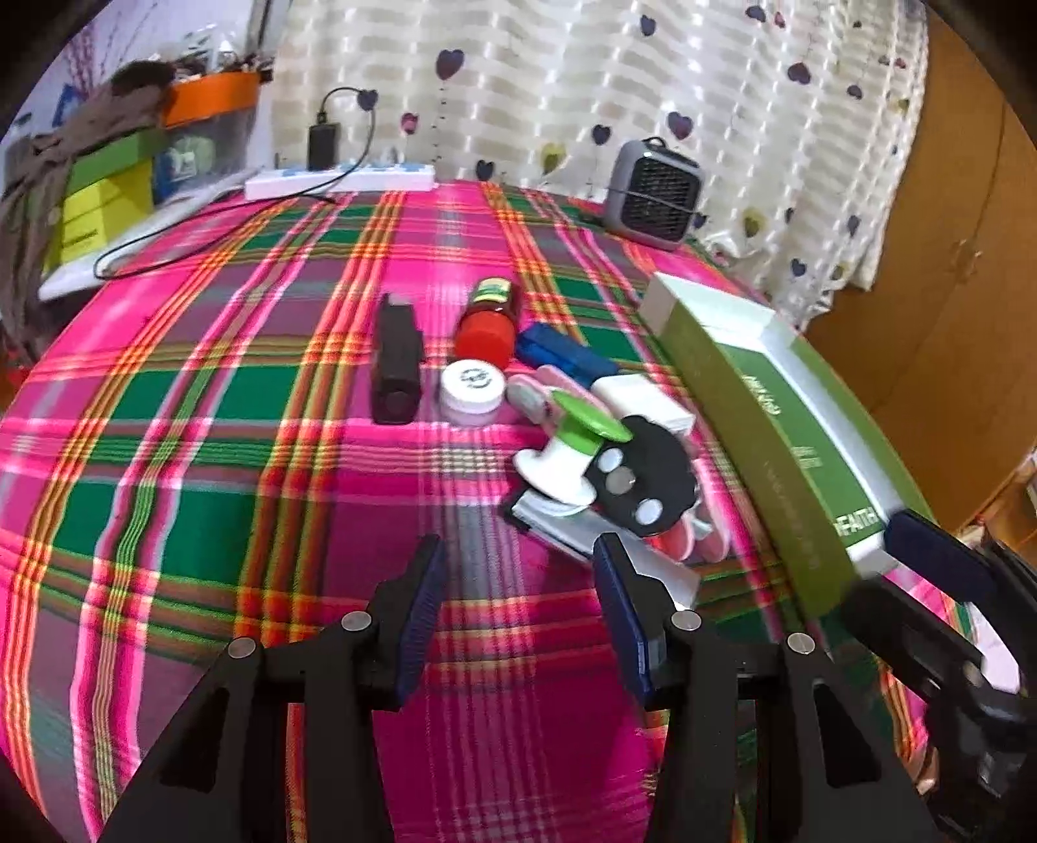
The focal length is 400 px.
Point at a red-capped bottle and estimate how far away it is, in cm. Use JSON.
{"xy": [487, 329], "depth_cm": 17.5}
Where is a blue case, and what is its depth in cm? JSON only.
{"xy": [538, 346], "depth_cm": 20.0}
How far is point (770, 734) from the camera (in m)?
0.050
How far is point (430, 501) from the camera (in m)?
0.142
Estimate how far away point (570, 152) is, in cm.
59.5
